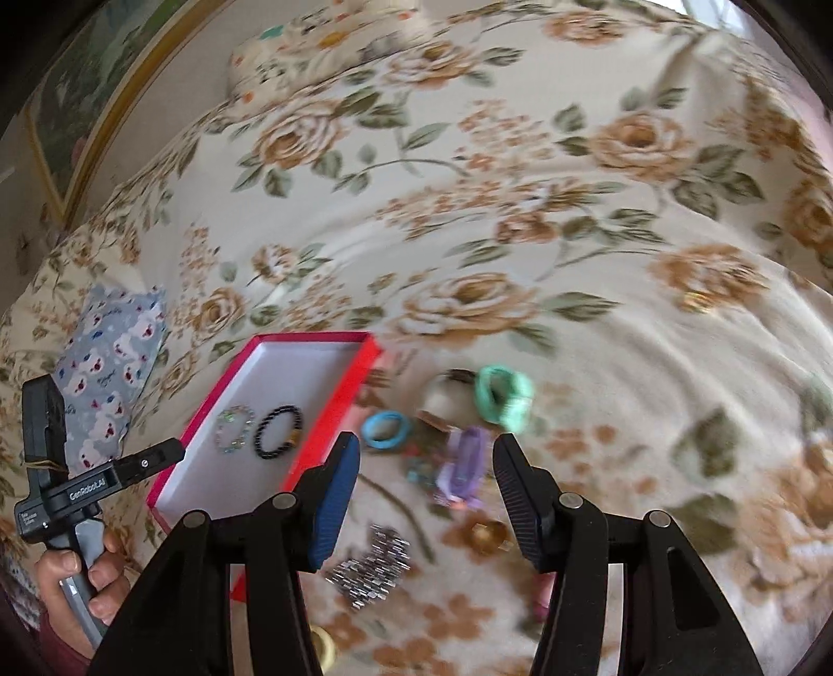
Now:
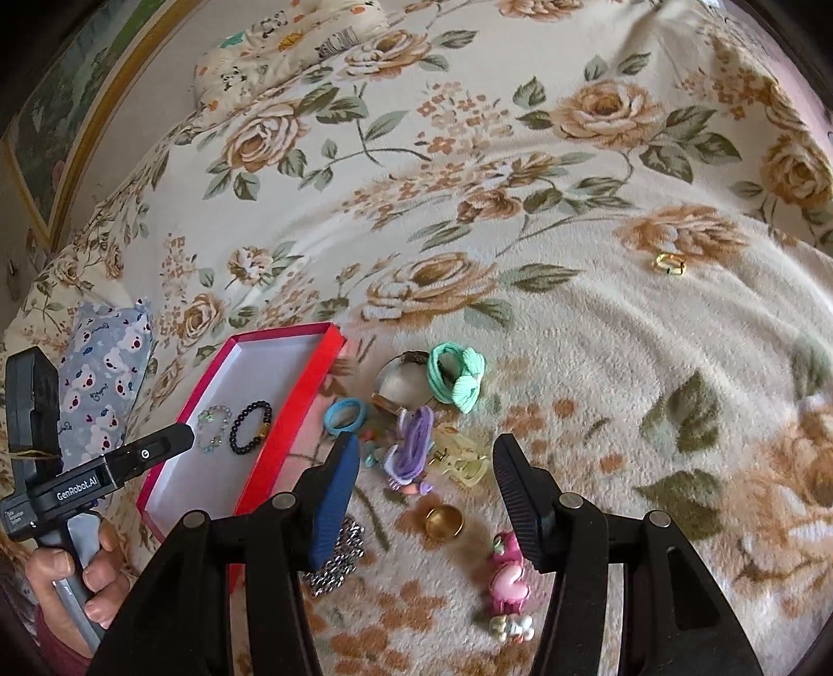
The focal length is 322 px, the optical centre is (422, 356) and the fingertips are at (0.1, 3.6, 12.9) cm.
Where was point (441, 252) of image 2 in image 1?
[480, 271]
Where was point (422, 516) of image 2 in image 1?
[468, 531]
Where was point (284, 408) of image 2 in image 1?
[315, 415]
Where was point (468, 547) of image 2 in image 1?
[514, 561]
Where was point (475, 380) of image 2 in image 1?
[522, 403]
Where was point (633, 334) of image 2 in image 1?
[665, 368]
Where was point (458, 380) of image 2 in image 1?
[508, 402]
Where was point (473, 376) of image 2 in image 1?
[520, 399]
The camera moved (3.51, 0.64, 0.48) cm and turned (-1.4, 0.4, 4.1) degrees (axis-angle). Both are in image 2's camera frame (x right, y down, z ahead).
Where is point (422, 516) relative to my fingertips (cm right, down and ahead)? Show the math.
Match in image 1: (468, 531)
Lens distortion: too large to triangulate
Depth by eye ~ 17.5 cm
Right of the camera ~ 0.0 cm
Down from the camera ~ 9.5 cm
Offset = (right, down, depth) - fingertips = (0.0, 9.5, 17.5) - (0.1, 3.6, 12.9) = (-0.1, 5.9, 4.6) cm
If I closed now, would that point be between the fingertips? no
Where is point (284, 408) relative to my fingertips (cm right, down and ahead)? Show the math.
Match in image 1: (315, 415)
Lens distortion: too large to triangulate
Depth by eye ~ 25.7 cm
Right of the camera ~ -12.0 cm
Down from the camera ~ 4.5 cm
Offset = (right, down, depth) - fingertips = (-12.0, 4.5, 25.7) - (0.1, 3.6, 12.9) = (-12.1, 0.9, 12.8) cm
If I closed now, would that point be between the fingertips? no
